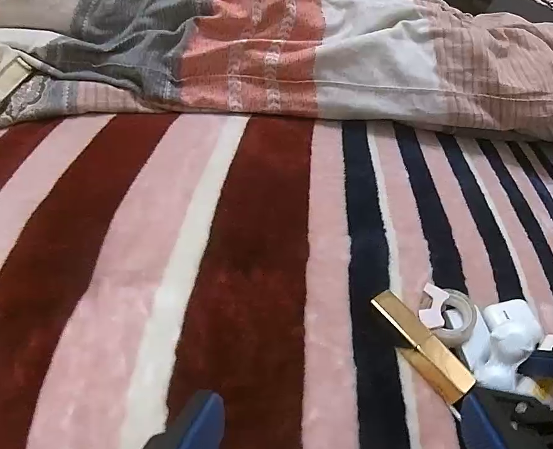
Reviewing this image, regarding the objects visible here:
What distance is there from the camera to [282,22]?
1.345 ft

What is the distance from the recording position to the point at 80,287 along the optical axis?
9.00 inches

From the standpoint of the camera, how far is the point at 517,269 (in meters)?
0.309

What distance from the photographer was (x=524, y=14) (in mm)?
1062

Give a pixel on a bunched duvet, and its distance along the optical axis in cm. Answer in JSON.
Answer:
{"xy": [282, 31], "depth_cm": 41.2}

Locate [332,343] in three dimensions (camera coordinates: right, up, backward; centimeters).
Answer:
(3.4, -7.3, -22.6)

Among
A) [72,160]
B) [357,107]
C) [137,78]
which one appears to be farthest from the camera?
[357,107]

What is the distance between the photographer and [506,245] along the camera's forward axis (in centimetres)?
33.1

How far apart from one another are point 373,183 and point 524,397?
0.797 ft

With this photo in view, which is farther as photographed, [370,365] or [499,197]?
[499,197]

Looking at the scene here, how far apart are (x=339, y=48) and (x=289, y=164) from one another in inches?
6.49

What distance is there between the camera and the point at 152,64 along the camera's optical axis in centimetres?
39.3

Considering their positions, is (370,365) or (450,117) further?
(450,117)

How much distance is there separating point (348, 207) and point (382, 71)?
0.202 meters

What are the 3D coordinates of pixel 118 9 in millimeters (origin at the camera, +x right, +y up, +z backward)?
(-209, 279, -406)

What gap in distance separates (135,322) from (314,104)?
31.2 centimetres

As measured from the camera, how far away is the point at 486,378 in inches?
8.06

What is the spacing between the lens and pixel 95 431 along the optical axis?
16.4 centimetres
